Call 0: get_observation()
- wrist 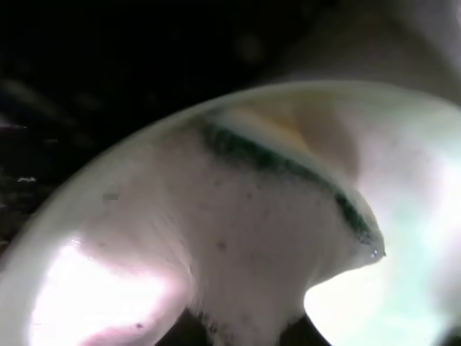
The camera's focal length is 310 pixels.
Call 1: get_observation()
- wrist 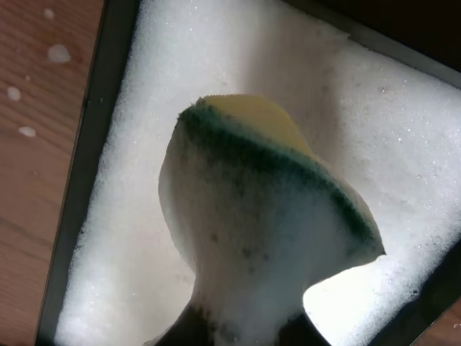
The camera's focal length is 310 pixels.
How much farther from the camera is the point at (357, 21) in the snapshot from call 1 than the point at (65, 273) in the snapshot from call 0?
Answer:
1.6 in
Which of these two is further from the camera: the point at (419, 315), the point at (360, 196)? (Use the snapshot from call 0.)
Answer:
the point at (419, 315)
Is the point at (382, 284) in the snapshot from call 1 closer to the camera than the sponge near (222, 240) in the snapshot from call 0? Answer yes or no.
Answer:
no
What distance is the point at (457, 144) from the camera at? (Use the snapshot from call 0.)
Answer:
4.0 in
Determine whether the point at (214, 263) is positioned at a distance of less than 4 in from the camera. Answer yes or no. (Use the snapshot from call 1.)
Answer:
yes
